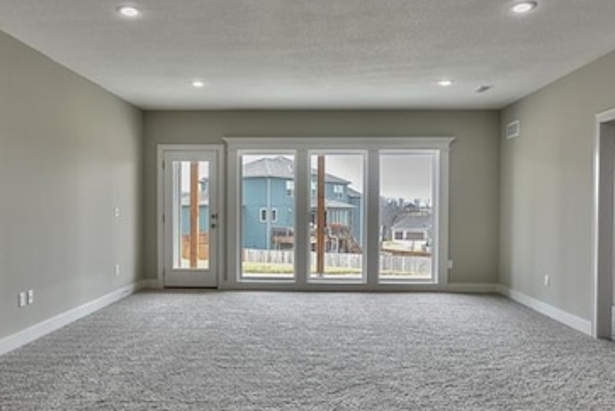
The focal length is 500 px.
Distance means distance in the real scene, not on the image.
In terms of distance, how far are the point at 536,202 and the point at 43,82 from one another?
528 cm

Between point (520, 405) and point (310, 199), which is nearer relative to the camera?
point (520, 405)

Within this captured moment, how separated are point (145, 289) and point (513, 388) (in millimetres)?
5111

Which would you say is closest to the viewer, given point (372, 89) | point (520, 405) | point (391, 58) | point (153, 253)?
point (520, 405)

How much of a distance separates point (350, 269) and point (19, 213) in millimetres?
4325

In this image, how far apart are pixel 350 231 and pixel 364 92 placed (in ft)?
6.72

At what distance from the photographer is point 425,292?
684cm

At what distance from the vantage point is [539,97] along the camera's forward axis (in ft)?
19.1

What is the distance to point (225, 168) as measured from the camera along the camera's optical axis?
277 inches

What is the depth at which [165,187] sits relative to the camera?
7.04 m

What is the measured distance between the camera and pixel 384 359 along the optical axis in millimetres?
3804

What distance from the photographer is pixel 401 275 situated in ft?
23.3

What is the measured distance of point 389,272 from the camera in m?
7.07

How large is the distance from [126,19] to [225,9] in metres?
0.76

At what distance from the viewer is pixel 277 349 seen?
13.3ft

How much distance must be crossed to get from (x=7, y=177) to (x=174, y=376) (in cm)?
207

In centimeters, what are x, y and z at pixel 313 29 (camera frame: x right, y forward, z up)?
(4, 381, 131)

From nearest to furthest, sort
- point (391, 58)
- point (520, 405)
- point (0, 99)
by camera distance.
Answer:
1. point (520, 405)
2. point (0, 99)
3. point (391, 58)

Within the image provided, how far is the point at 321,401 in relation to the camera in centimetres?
293

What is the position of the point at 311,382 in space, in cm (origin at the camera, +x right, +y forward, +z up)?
(2, 325, -116)

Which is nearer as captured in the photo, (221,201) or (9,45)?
(9,45)

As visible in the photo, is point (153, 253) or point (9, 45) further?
point (153, 253)

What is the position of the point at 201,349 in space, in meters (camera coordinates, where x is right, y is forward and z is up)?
(-0.86, 4.02, -1.16)
